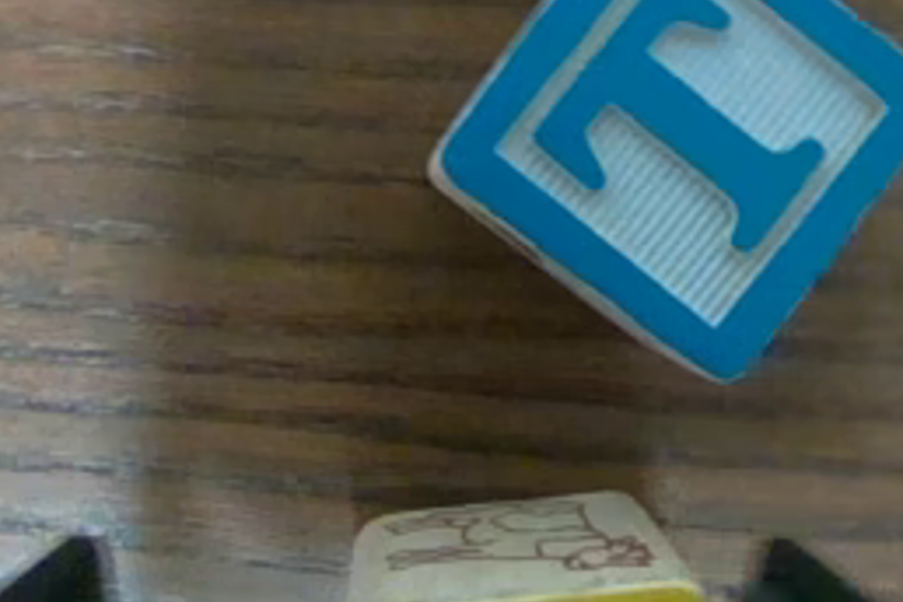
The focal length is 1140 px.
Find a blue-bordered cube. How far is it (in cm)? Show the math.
Location: (684, 134)
Edge pixels: (537, 15), (841, 246)
Span in the image = √((841 − 537)² + (246 − 15)²) = 382 px
Actual span ≈ 3.0 cm
Depth = focal length × actual span ÷ span in the image = 1140 × 3.0 ÷ 382 = 9.0 cm
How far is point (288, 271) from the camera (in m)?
0.12
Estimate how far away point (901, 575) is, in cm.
12.1
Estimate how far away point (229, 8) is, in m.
0.12
